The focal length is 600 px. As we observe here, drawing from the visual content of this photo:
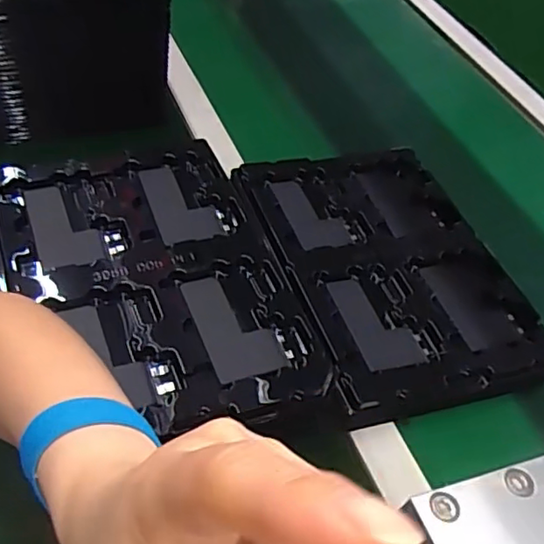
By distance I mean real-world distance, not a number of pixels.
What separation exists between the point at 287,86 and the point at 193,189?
384mm

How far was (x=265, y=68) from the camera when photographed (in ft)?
2.865

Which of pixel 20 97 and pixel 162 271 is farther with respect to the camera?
pixel 20 97

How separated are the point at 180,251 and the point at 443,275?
0.832ft

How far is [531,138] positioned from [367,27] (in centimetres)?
34.1

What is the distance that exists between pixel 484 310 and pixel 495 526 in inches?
15.47

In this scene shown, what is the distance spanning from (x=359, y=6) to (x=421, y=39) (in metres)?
0.122

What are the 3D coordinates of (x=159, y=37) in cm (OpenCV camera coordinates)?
(-11.9, -24.6, 63.5)

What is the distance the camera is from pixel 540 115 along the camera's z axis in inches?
34.88

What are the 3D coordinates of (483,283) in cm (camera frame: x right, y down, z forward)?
(19.2, 1.2, 58.3)

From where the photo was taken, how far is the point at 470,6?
3.562 ft

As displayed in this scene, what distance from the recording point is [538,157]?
84.8 cm

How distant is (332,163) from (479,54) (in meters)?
0.436

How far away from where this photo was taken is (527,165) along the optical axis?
0.854 metres

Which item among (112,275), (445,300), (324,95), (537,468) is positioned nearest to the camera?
(537,468)

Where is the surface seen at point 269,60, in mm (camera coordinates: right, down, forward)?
(-6, -299, 877)

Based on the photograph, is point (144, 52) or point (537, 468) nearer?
point (537, 468)

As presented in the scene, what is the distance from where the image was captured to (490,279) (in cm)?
58.4

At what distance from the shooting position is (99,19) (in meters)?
0.591

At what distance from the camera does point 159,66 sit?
2.158ft

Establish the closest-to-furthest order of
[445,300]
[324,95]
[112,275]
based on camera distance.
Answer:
[112,275] < [445,300] < [324,95]

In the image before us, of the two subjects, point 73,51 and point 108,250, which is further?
point 73,51

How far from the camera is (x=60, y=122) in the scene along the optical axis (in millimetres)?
650
